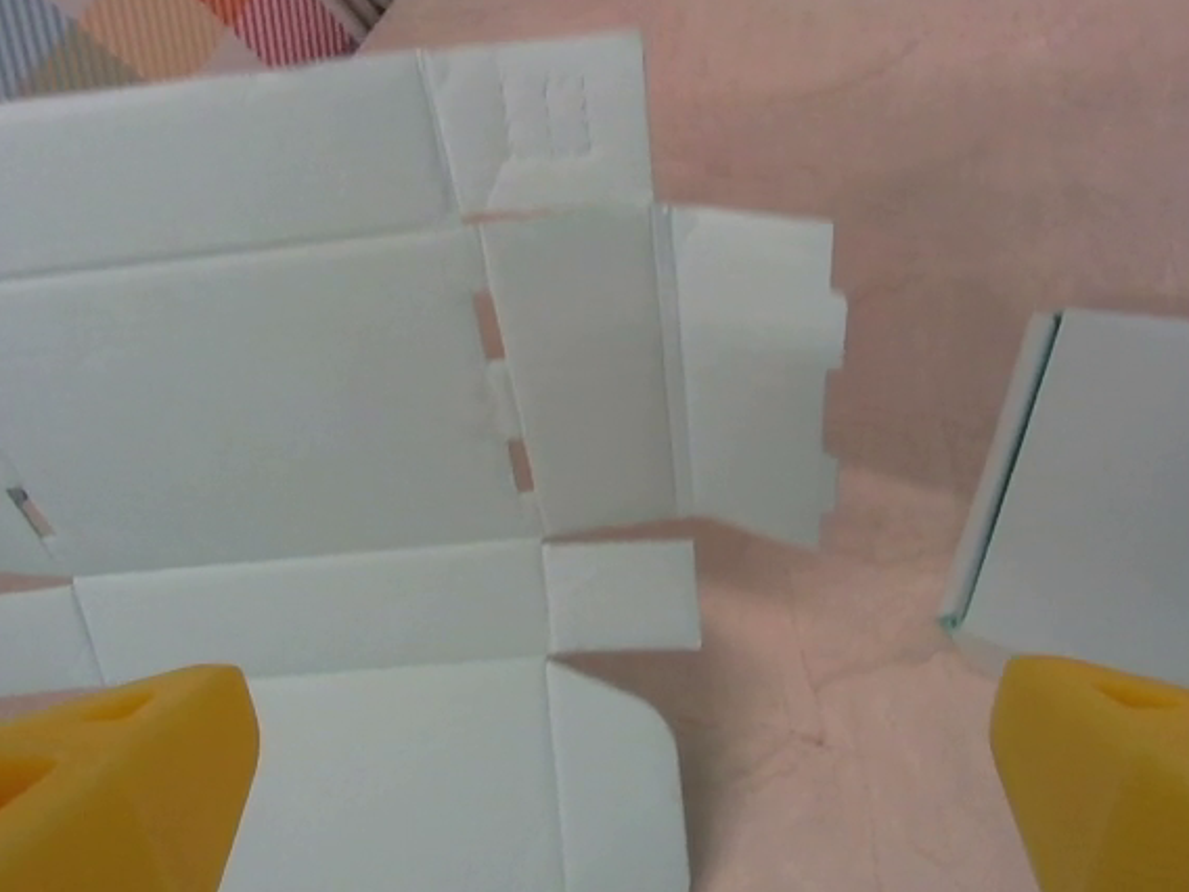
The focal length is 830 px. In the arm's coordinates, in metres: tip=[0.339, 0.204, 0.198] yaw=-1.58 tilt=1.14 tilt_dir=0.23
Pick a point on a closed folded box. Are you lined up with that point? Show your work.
Closed folded box: pixel (1152, 476)
Where the gripper would land, going straight down: (935, 866)
Gap right in the picture: about 0.080 m
Gap up in the picture: about 0.080 m
Picture right, in the arm's axes = (cos(yaw), sin(yaw)) = (cos(-1.58), sin(-1.58)) = (-0.009, -1.000)
Picture up, in the arm's axes = (-sin(yaw), cos(yaw)) = (1.000, -0.009)
Move = gap right * picture right + gap up * picture up = 0.080 * (-0.009, -1.000) + 0.080 * (1.000, -0.009) = (0.079, -0.081) m
New position = tip + move = (0.339, 0.204) + (0.079, -0.081) = (0.418, 0.123) m
Distance to move = sqrt(0.079^2 + (-0.081)^2) = 0.113 m
Lined up (within 0.02 m)? 0.113 >= 0.02, so no
